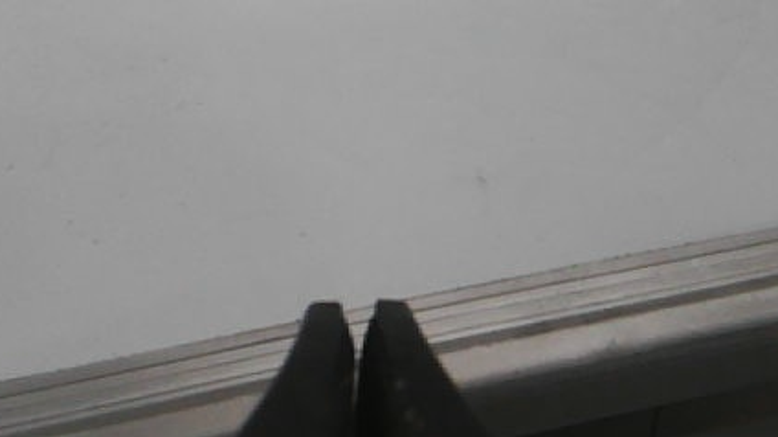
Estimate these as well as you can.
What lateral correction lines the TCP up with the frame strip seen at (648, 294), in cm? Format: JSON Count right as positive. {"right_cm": 5.7}
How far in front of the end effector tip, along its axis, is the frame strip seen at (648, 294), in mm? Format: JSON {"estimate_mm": 51}
